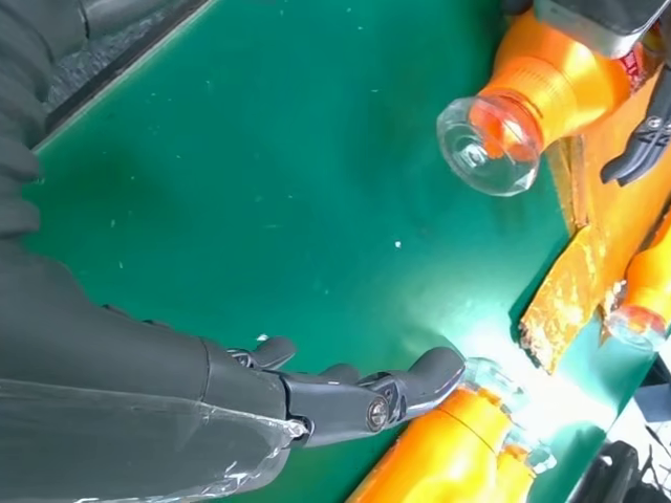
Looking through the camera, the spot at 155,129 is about 182 millimetres away.
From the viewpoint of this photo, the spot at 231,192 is 208 millimetres away.
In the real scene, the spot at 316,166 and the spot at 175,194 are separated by 71 millimetres, point to point.
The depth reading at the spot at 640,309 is 482 millimetres.
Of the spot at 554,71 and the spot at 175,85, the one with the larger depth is the spot at 554,71.
